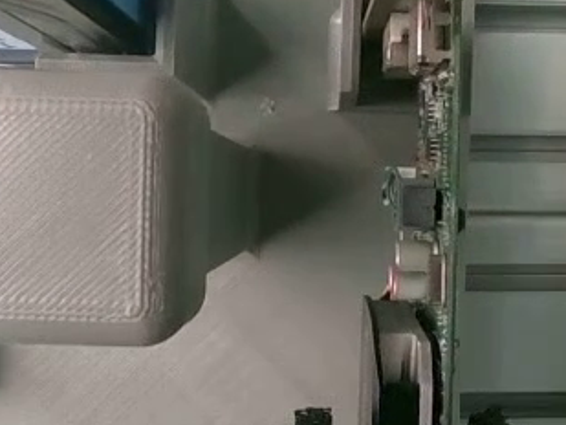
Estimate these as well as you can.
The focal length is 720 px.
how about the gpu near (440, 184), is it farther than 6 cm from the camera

yes

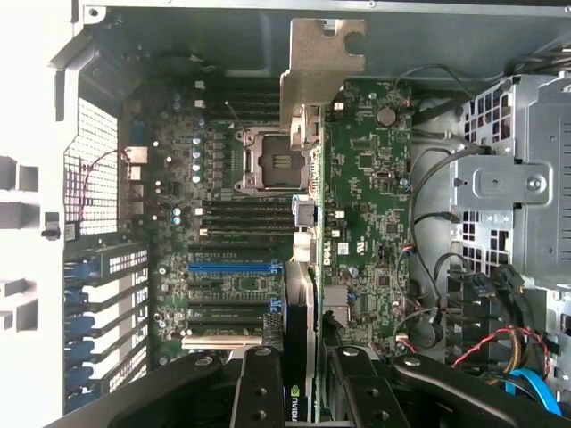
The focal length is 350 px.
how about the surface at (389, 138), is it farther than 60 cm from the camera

no

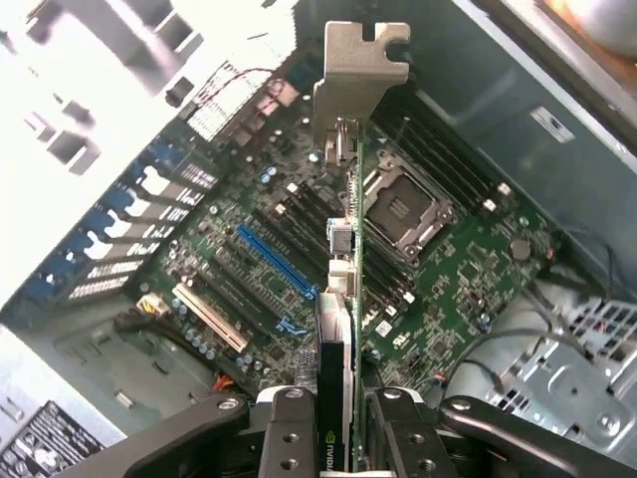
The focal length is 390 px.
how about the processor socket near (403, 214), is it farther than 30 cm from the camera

yes

